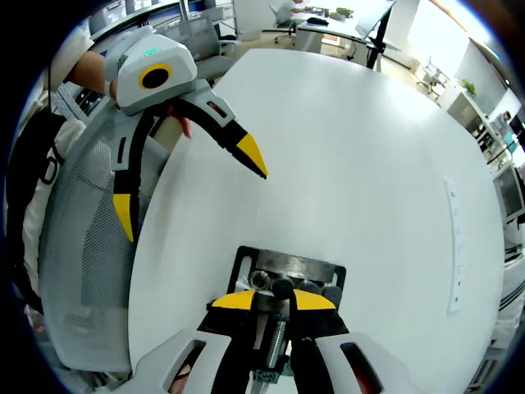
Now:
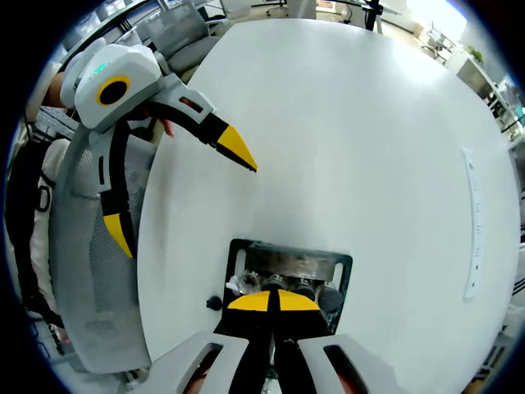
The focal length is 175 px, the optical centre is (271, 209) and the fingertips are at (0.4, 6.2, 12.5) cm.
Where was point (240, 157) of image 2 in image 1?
[255, 163]
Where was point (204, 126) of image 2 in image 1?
[225, 131]
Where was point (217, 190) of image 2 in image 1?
[226, 197]
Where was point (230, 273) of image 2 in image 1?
[235, 276]
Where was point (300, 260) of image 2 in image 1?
[305, 263]
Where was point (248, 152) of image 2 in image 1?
[262, 160]
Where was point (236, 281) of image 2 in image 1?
[245, 281]
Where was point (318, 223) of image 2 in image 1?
[317, 236]
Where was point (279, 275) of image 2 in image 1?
[286, 276]
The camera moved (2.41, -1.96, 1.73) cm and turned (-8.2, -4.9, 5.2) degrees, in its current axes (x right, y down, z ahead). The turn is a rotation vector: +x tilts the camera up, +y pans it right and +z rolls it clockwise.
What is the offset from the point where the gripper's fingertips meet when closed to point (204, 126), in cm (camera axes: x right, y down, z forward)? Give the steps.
In image 1: (225, 131)
Lens distortion: too large to triangulate
Depth ≈ 13.1 cm
Right of the camera ≈ -5.7 cm
Down from the camera ≈ -7.2 cm
From the fingertips = (right, down, depth) - fingertips = (-5.7, -7.2, 13.1) - (0.4, 6.2, 12.5) = (-6.1, -13.4, 0.6) cm
Would the fingertips close on that exact spot? no
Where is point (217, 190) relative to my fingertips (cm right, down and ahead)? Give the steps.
In image 1: (226, 197)
Lens distortion: small
With the camera's turn undone = (226, 197) rotated by (8.2, 4.9, -5.2) degrees = (239, 175)
Parallax in x = 239 - 217 = 22 px
Pixels from centre = 239 - 271 = -32 px
Depth = (focal length * move right - pixels from centre * move ahead) / parallax = (175 * 2.41 - (-32) * 1.73) / 22 = (421.75 - (-55.36)) / 22 = 477.11 / 22 = 21.7 cm
Right of the camera ≈ -6.9 cm
Down from the camera ≈ -2.4 cm
From the fingertips = (right, down, depth) - fingertips = (-6.9, -2.4, 21.7) - (0.4, 6.2, 12.5) = (-7.3, -8.6, 9.2) cm
Would the fingertips close on that exact spot? no
